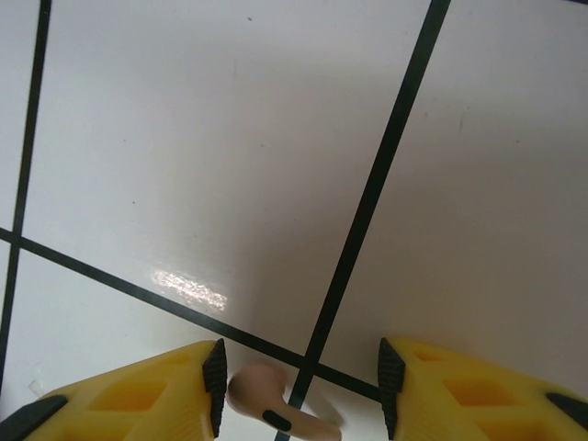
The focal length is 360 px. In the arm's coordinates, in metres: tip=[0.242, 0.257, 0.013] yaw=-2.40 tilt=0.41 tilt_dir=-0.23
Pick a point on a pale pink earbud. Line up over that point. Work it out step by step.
Pale pink earbud: pixel (267, 404)
Where the gripper would land: (305, 349)
Offset right in the image ≈ -0.007 m
Offset up in the image ≈ -0.011 m
Image right, in the arm's axes = (cos(yaw), sin(yaw)) = (cos(-2.40), sin(-2.40)) = (-0.737, -0.675)
Image up, in the arm's axes = (-sin(yaw), cos(yaw)) = (0.675, -0.737)
Move = offset right × image right + offset up × image up = -0.007 × (-0.737, -0.675) + (-0.011) × (0.675, -0.737) = (-0.002, 0.013) m
Goal = tip + move = (0.242, 0.257) + (-0.002, 0.013) = (0.240, 0.270) m
Length of the move = √((-0.002)² + 0.013²) = 0.013 m
Lined up to begin with (within 0.02 m)? 0.013 < 0.02, so yes
